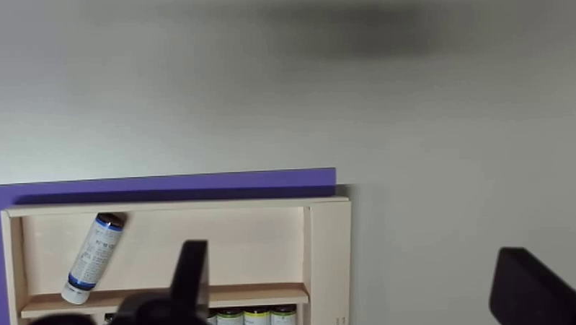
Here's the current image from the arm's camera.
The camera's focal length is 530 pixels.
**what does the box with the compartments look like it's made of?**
it looks like it's made of light-coloured wood.

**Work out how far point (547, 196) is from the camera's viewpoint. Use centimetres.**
About 53 cm.

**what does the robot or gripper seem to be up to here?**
picking or sorting small tubes

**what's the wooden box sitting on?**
it's sitting on a purple sheet or mat on top of the grey surface.

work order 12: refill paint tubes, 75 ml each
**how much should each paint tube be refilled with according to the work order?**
each paint tube should be refilled with 75 ml.

